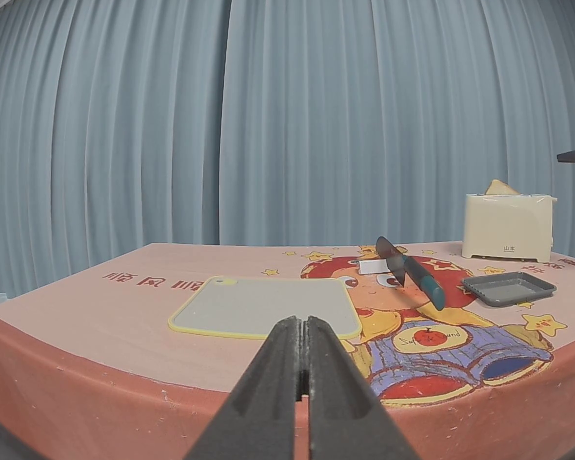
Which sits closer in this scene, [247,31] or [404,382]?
[404,382]

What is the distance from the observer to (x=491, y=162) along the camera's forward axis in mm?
1153

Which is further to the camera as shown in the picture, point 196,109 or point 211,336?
point 196,109

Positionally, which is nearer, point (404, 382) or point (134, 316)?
point (404, 382)

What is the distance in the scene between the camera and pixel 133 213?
130.4 cm

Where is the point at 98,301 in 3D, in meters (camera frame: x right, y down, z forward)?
(-0.307, 0.126, 0.361)

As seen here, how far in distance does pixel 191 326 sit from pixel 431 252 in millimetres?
603

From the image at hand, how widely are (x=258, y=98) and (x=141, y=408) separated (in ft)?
4.087

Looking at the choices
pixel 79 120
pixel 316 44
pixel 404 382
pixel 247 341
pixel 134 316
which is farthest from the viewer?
pixel 79 120

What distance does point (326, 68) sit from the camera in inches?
43.68

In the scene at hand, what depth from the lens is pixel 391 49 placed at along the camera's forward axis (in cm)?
107.2

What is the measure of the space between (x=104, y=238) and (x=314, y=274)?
4.555 feet

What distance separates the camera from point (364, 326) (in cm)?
32.5

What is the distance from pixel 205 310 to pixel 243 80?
1.165 meters

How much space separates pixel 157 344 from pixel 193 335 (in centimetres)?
4.6

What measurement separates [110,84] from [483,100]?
7.148ft

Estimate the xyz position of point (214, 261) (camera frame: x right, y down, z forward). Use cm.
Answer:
(-17.7, 8.0, 61.7)

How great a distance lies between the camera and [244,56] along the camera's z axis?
1.105 meters

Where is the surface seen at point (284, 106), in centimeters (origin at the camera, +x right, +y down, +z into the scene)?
(-1.7, -61.6, 118.3)

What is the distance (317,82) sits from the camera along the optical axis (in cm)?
112.4

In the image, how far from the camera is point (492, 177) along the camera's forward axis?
1161mm

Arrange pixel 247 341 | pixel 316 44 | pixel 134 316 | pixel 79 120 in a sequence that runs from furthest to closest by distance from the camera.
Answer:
pixel 79 120 > pixel 316 44 > pixel 134 316 > pixel 247 341

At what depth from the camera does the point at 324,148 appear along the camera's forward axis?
1.179m
